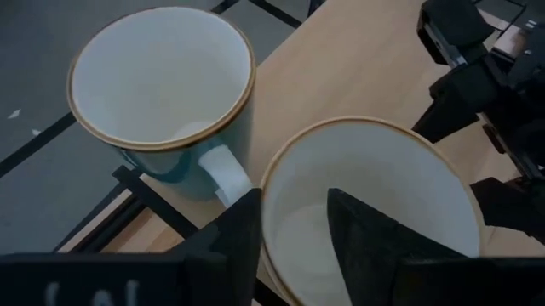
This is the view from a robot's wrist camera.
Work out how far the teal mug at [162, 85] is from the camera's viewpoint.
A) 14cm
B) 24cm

A

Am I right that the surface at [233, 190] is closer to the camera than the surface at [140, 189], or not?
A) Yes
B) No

A

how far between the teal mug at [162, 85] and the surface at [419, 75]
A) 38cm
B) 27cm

B

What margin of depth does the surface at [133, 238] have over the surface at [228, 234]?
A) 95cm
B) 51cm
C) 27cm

C

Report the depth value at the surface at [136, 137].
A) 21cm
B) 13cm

B

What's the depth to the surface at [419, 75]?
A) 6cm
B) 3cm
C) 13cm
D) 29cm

D

